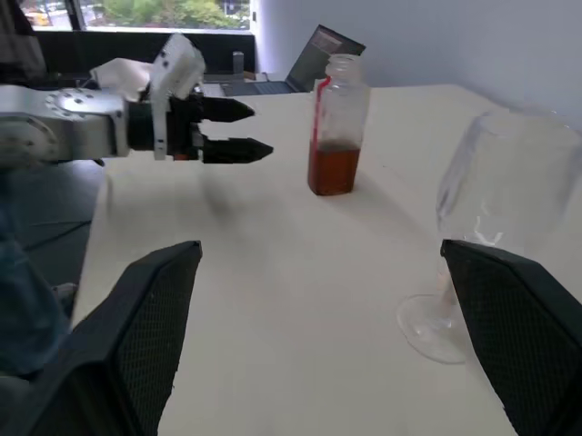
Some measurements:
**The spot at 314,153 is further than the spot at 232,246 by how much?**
0.054m

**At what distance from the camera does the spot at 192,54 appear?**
0.299m

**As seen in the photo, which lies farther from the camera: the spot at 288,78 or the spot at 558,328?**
The spot at 288,78

